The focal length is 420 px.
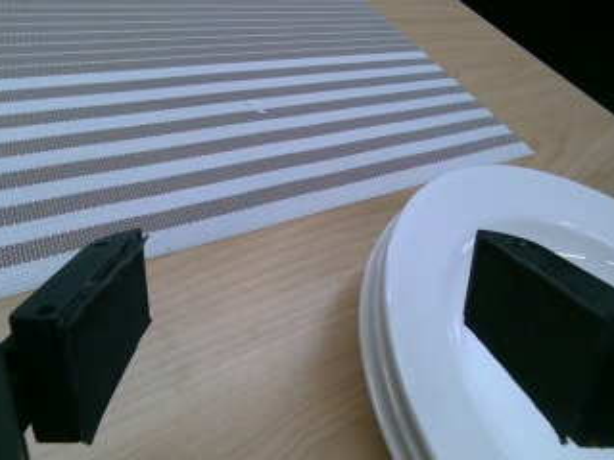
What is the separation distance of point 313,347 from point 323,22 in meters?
0.325

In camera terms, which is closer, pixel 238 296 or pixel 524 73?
pixel 238 296

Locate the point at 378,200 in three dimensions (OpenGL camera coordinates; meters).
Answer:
(0.044, 0.019, -0.265)

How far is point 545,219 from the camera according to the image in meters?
0.222

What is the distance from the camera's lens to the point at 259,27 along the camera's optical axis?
1.165ft

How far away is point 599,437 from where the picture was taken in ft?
0.241

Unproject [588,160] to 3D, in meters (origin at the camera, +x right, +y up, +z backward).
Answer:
(0.241, 0.060, -0.379)

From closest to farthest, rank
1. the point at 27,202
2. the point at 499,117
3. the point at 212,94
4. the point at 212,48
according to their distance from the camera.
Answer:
the point at 27,202 → the point at 212,94 → the point at 212,48 → the point at 499,117

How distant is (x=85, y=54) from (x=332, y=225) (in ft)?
0.662

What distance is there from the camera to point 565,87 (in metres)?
0.465

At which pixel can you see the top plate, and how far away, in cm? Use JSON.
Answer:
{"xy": [536, 221], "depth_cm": 22.1}

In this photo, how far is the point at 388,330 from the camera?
14.5cm

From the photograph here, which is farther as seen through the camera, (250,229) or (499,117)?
(499,117)

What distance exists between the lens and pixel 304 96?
31.0 centimetres

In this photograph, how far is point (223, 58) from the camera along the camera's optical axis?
310mm

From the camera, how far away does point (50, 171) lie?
0.203m

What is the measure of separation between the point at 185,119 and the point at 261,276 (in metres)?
0.119

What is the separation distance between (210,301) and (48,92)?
16.6 centimetres
